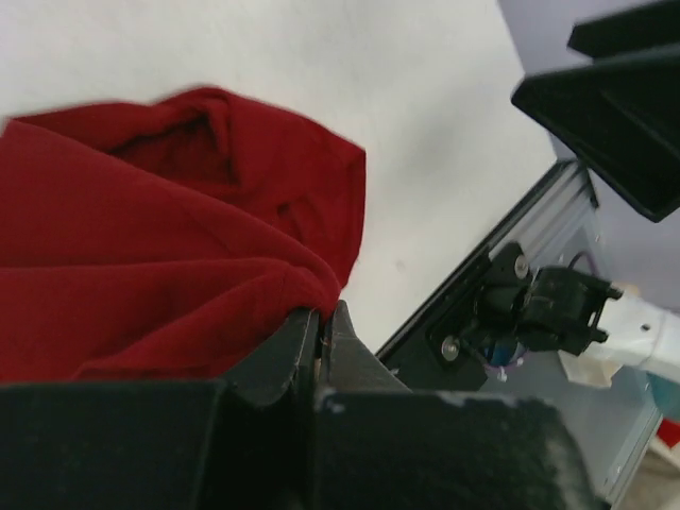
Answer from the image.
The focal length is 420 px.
How far back from the lens is the spot at (625,419)?
755 millimetres
So which is further, the spot at (626,347) or the spot at (182,457)?
the spot at (626,347)
420 millimetres — is the spot at (125,207) closer than that to the camera?
yes
What distance is the spot at (636,48) from the camera at?
224 millimetres
Camera distance of the spot at (298,466)?
62 millimetres
how far the spot at (125,207) from the spot at (625,419)
889 millimetres
Estimate the camera's range to the spot at (412,383).
479 millimetres
